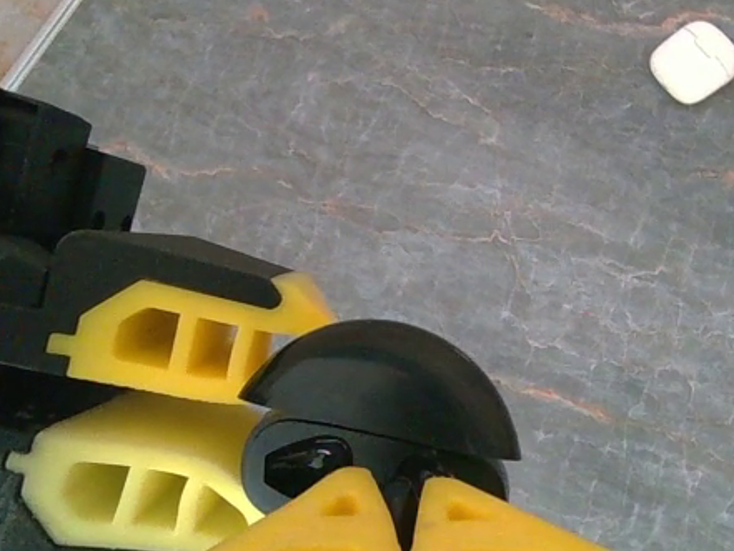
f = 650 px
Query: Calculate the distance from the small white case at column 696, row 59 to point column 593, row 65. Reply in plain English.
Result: Straight line: 6.6 centimetres.
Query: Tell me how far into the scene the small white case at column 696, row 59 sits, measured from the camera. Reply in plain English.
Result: It's roughly 38.2 centimetres from the lens.
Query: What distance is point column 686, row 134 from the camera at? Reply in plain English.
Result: I'd say 39.6 centimetres.
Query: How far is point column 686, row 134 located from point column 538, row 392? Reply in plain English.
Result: Estimated: 18.8 centimetres.
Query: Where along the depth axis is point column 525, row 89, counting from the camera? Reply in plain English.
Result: Somewhere near 44.0 centimetres.
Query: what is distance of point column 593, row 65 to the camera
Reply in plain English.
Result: That's 42.5 centimetres.
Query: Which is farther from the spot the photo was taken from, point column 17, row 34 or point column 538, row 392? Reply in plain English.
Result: Point column 17, row 34 is further away.
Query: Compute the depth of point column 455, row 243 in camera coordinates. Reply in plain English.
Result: About 43.9 centimetres.
